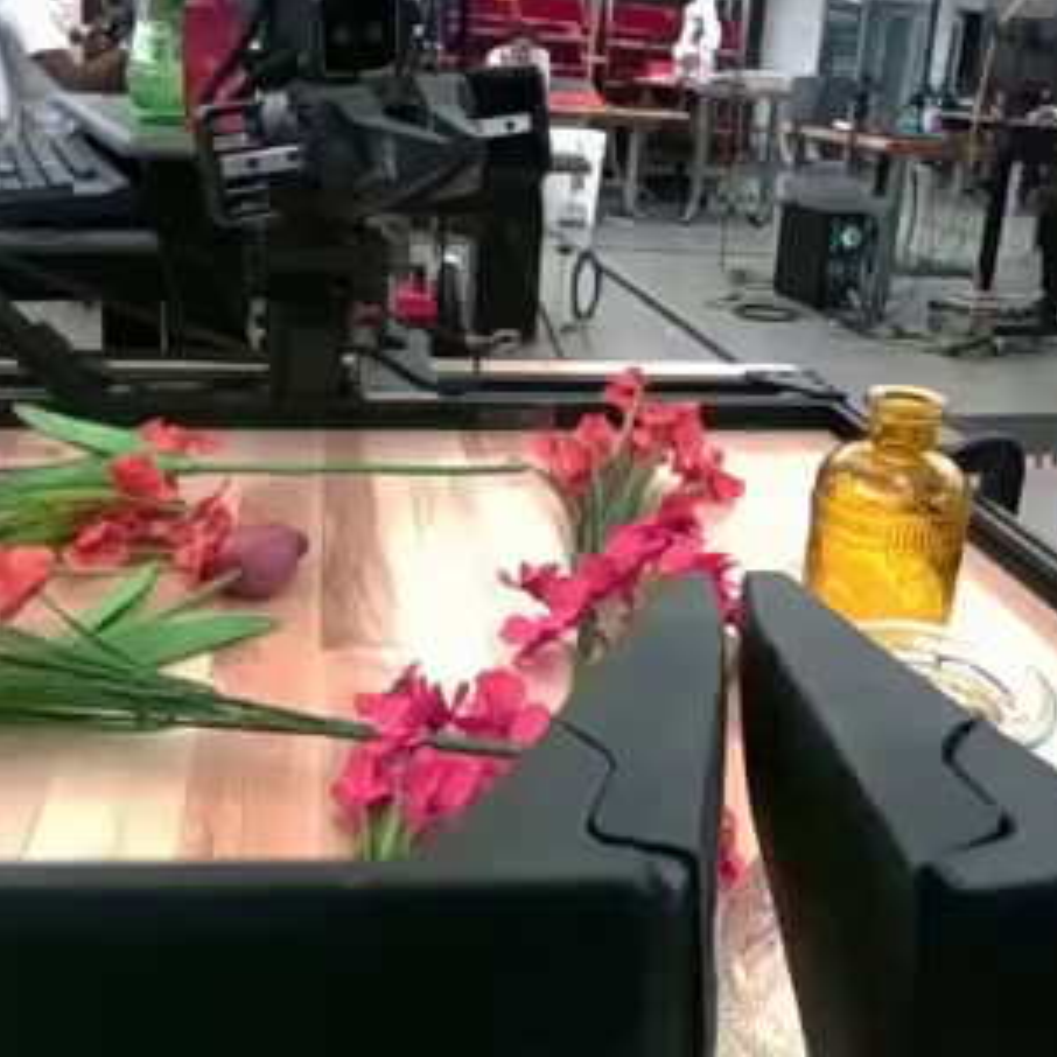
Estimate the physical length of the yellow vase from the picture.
about 9.1 cm
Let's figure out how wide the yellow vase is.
about 6.0 cm
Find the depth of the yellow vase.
about 44.3 cm
